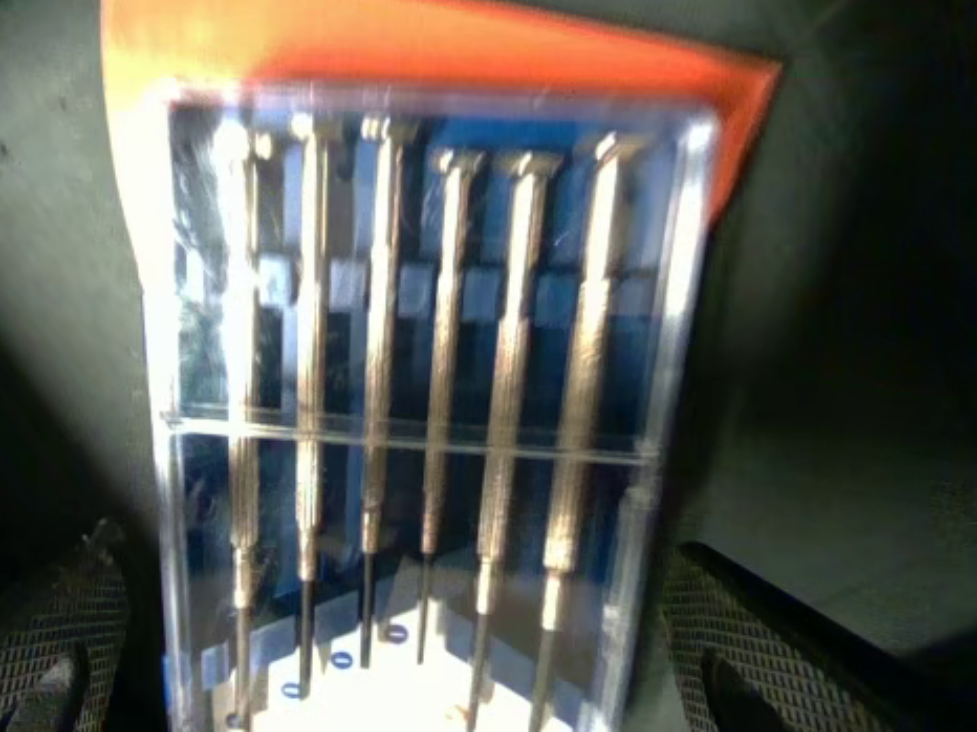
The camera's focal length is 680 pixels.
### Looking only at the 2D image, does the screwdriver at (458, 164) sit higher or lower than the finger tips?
Higher

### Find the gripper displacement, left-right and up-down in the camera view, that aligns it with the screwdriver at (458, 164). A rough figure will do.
Right 10 mm / up 55 mm

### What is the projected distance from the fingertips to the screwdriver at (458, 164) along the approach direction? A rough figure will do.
25 mm

